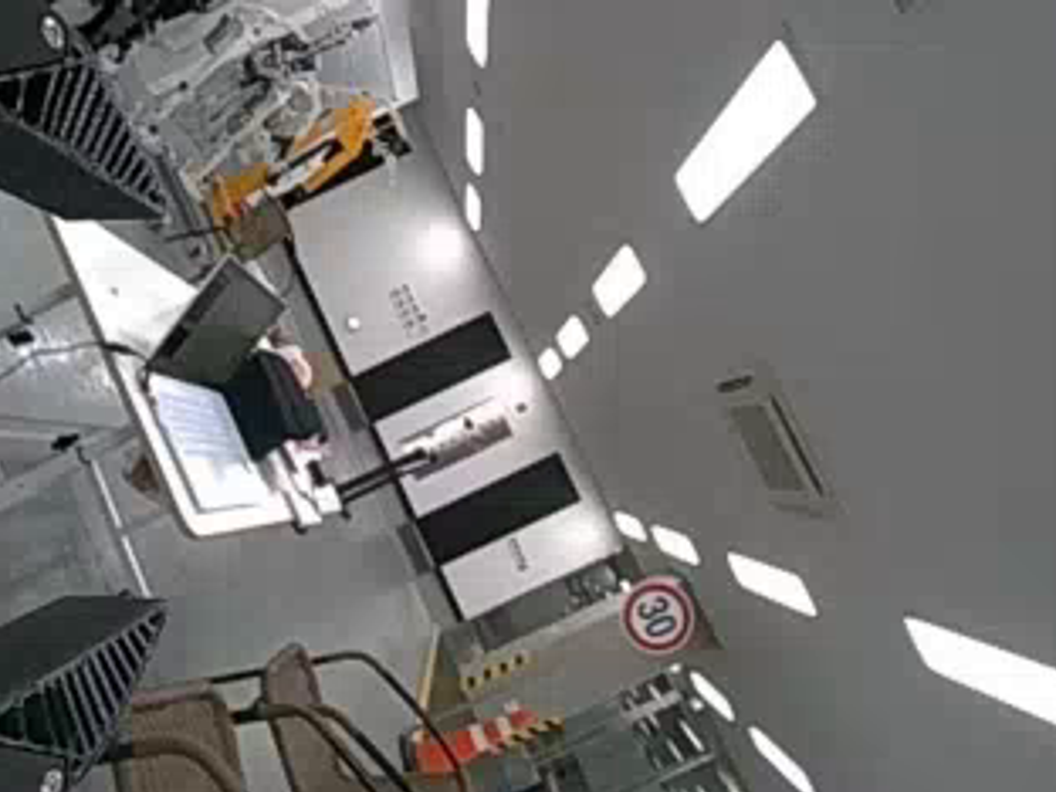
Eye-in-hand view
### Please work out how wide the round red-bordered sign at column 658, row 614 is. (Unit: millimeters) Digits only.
474

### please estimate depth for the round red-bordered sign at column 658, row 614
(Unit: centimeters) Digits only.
470

